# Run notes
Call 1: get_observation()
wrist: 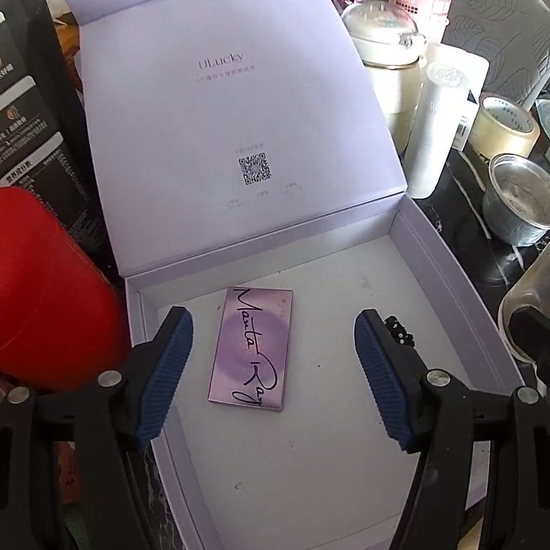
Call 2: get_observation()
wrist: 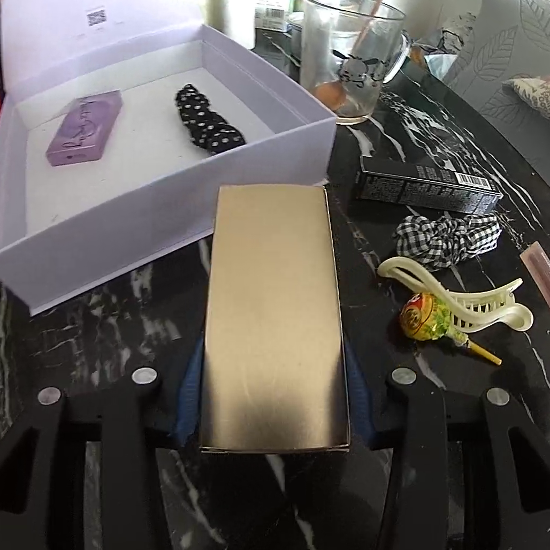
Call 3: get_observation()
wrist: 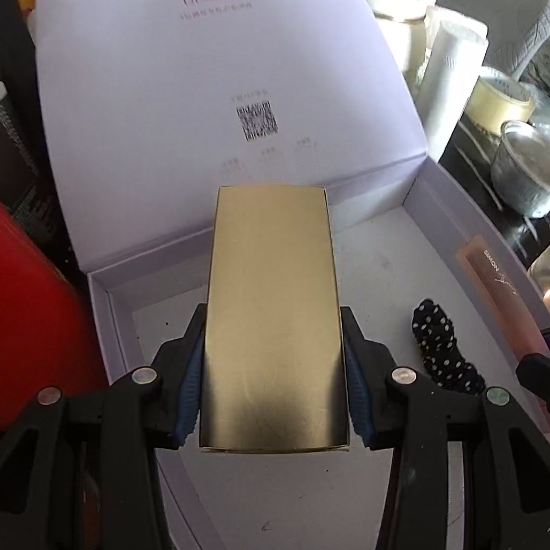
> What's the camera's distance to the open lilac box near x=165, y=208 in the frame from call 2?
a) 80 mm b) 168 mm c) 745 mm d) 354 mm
b)
